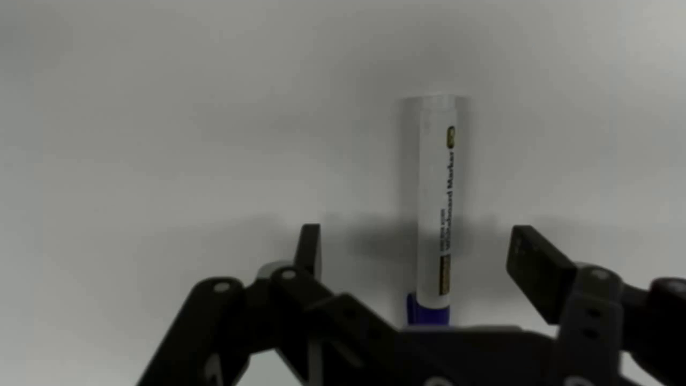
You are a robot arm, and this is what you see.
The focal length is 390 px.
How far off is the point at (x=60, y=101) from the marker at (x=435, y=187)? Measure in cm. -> Just about 17.1 centimeters.
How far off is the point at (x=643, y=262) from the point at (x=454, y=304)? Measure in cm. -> Just about 9.1 centimeters.
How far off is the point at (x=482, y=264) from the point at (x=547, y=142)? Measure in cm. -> Just about 6.4 centimeters.
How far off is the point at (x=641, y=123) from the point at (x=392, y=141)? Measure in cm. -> Just about 10.8 centimeters.
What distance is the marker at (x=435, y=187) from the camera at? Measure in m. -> 0.173 meters.
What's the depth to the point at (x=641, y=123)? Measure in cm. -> Depth: 17.2 centimeters.
